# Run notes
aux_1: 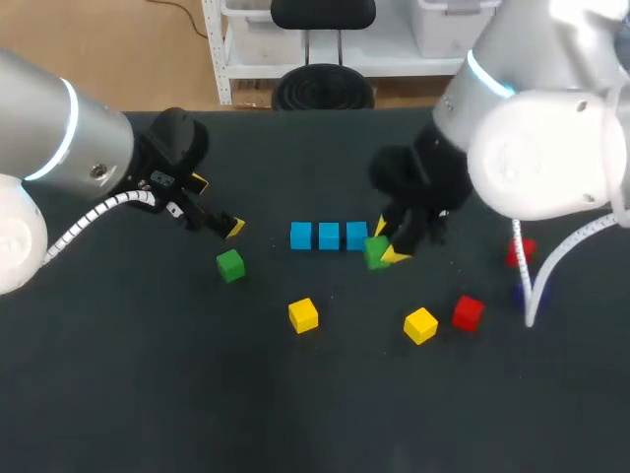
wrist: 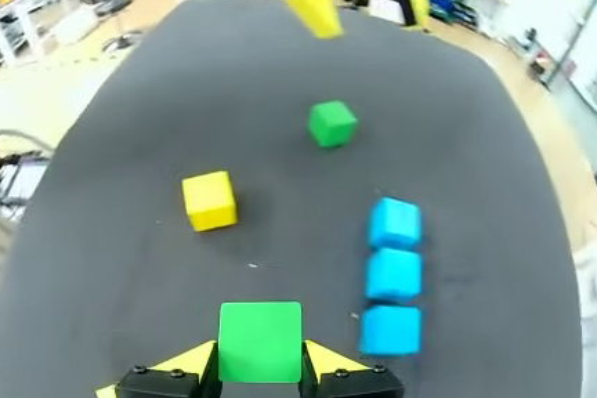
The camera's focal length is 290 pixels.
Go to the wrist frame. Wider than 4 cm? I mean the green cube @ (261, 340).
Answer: no
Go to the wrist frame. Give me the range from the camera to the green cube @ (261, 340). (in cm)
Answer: 9.9 cm
